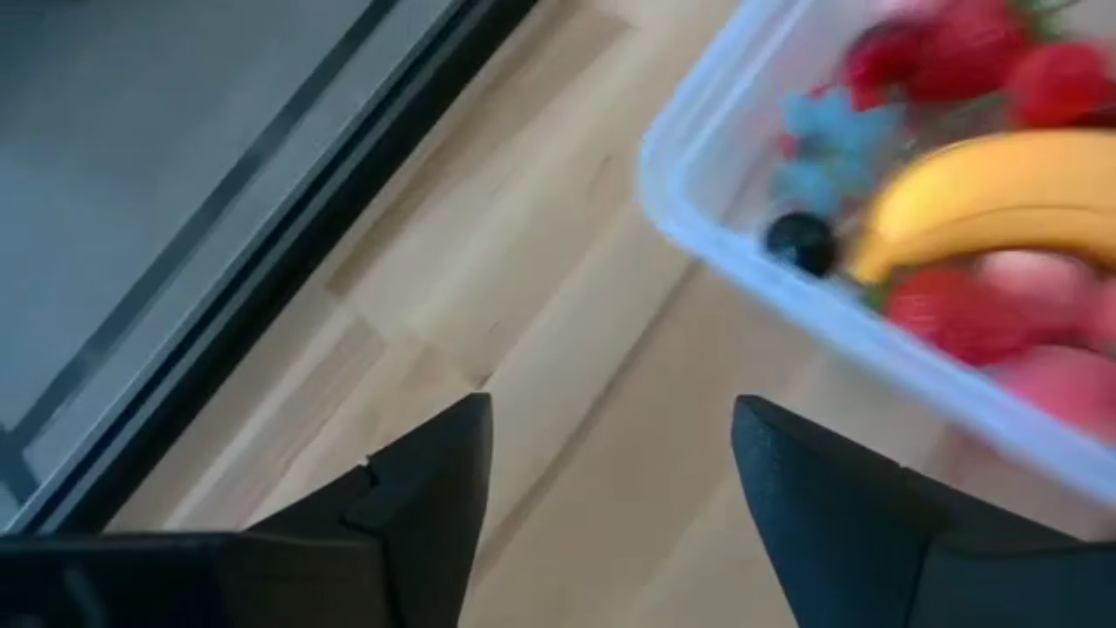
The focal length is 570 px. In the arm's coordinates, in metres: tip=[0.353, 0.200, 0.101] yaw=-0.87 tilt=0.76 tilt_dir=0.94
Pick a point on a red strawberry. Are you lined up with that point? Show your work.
Red strawberry: at (947, 307)
Spot straight below the gripper: (652, 474)
Offset right in the picture ≈ 0.088 m
Offset up in the picture ≈ 0.039 m
Picture right, in the arm's axes = (cos(yaw), sin(yaw)) = (cos(-0.87), sin(-0.87)) = (0.645, -0.764)
Picture up, in the arm's axes = (-sin(yaw), cos(yaw)) = (0.764, 0.645)
Move = offset right * picture right + offset up * picture up = 0.088 * (0.645, -0.764) + 0.039 * (0.764, 0.645) = (0.087, -0.042) m
Goal = tip + move = (0.353, 0.200) + (0.087, -0.042) = (0.440, 0.158) m
Length of the move = sqrt(0.087^2 + (-0.042)^2) = 0.097 m
Lined up (within 0.02 m)? 0.097 >= 0.02, so no
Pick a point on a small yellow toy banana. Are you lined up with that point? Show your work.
Small yellow toy banana: at (1013, 191)
Spot straight below the gripper: (652, 474)
Offset right in the picture ≈ 0.110 m
Offset up in the picture ≈ 0.072 m
Picture right, in the arm's axes = (cos(yaw), sin(yaw)) = (cos(-0.87), sin(-0.87)) = (0.645, -0.764)
Picture up, in the arm's axes = (-sin(yaw), cos(yaw)) = (0.764, 0.645)
Move = offset right * picture right + offset up * picture up = 0.110 * (0.645, -0.764) + 0.072 * (0.764, 0.645) = (0.126, -0.038) m
Goal = tip + move = (0.353, 0.200) + (0.126, -0.038) = (0.479, 0.162) m
Length of the move = sqrt(0.126^2 + (-0.038)^2) = 0.132 m
Lined up (within 0.02 m)? 0.132 >= 0.02, so no
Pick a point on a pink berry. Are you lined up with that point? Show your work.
Pink berry: at (1043, 279)
Spot straight below the gripper: (652, 474)
Offset right in the picture ≈ 0.113 m
Offset up in the picture ≈ 0.046 m
Picture right, in the arm's axes = (cos(yaw), sin(yaw)) = (cos(-0.87), sin(-0.87)) = (0.645, -0.764)
Picture up, in the arm's axes = (-sin(yaw), cos(yaw)) = (0.764, 0.645)
Move = offset right * picture right + offset up * picture up = 0.113 * (0.645, -0.764) + 0.046 * (0.764, 0.645) = (0.108, -0.057) m
Goal = tip + move = (0.353, 0.200) + (0.108, -0.057) = (0.461, 0.143) m
Length of the move = sqrt(0.108^2 + (-0.057)^2) = 0.122 m
Lined up (within 0.02 m)? 0.122 >= 0.02, so no
